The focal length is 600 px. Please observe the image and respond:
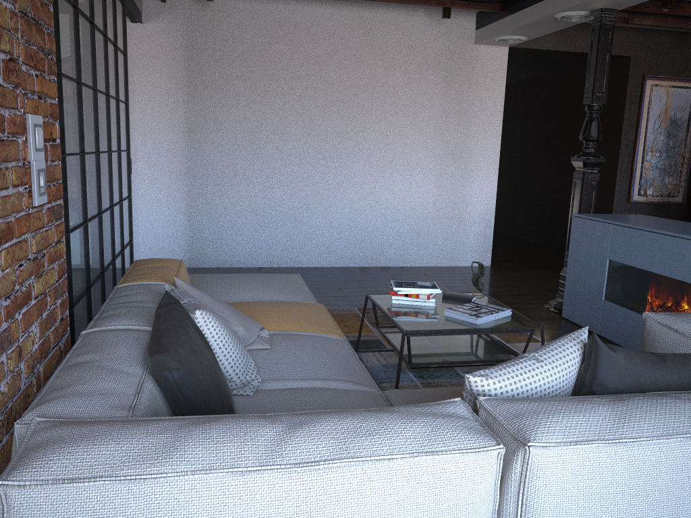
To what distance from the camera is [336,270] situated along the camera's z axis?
6.32m

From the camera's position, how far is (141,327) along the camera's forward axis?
205 centimetres

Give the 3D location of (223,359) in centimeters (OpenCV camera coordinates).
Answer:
(-42, 33, 207)

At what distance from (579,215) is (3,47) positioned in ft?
13.3

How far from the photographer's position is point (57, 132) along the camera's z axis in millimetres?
1976

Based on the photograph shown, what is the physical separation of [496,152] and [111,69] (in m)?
4.15

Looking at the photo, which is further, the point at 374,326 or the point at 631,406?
the point at 374,326

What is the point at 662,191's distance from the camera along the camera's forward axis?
7134 millimetres

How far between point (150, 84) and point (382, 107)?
2.34 m

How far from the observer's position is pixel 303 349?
101 inches

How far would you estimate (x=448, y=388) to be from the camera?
2318 millimetres

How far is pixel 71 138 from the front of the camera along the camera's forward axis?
3.02 m

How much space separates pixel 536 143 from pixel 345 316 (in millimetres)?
5518

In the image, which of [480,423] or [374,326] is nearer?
[480,423]

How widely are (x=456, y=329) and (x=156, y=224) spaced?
159 inches

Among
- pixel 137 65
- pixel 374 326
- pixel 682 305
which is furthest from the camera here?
pixel 137 65

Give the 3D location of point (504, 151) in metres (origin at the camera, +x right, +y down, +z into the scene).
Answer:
(2.60, -1.82, 9.79)

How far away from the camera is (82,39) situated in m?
3.28

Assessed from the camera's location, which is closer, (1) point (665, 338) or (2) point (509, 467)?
(2) point (509, 467)

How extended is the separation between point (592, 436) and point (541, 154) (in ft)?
25.9

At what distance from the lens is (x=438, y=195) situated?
21.7ft

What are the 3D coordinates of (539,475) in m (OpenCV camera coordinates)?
(0.43, 0.47, 1.32)

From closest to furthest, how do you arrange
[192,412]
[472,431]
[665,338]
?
[472,431]
[192,412]
[665,338]
